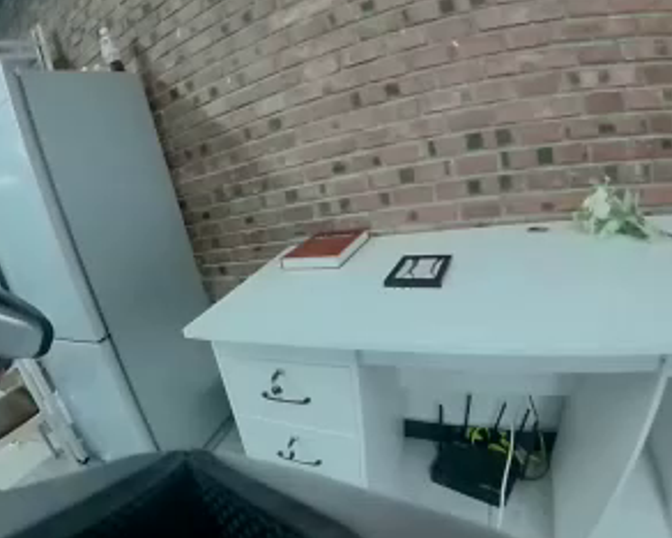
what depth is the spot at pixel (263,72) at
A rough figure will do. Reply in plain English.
102 cm.
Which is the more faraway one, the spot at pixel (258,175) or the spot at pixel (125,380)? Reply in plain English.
It would be the spot at pixel (258,175).
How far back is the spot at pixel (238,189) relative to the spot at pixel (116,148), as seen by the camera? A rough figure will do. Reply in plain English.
Roughly 26 cm farther from the camera.
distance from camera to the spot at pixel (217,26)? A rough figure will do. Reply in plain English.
99 cm.
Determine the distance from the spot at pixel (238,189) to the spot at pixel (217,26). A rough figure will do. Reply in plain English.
approx 56 cm
